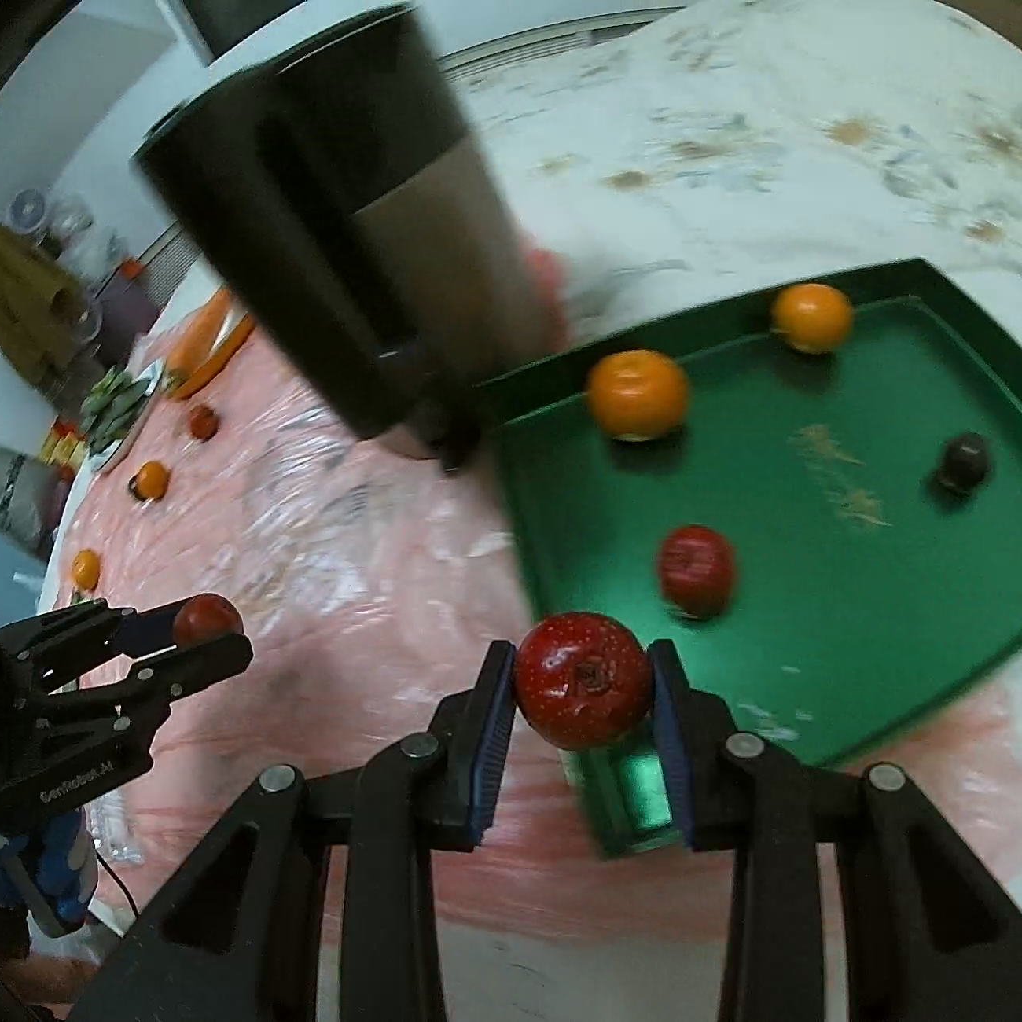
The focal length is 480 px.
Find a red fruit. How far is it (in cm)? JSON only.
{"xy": [694, 569], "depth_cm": 16.7}
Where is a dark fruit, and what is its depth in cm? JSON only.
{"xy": [965, 463], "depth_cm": 16.6}
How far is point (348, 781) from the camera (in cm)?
7.2
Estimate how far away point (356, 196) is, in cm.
13.6
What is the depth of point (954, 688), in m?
0.143
